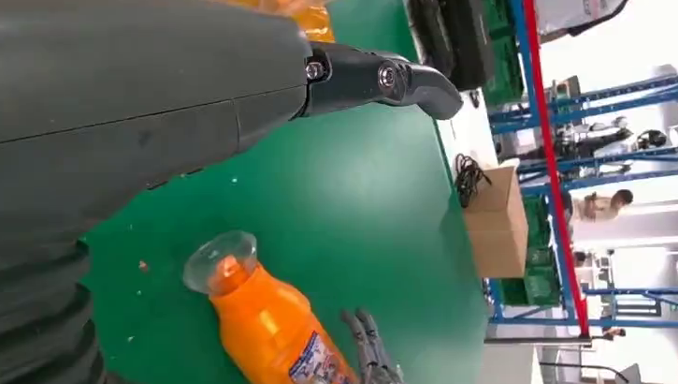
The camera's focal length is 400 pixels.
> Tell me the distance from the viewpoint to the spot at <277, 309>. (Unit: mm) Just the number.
338
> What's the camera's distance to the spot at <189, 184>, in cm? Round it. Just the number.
36
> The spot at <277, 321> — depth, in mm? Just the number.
335
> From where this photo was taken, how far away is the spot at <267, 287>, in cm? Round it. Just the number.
34
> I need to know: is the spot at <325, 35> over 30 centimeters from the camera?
yes
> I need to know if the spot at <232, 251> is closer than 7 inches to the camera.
no
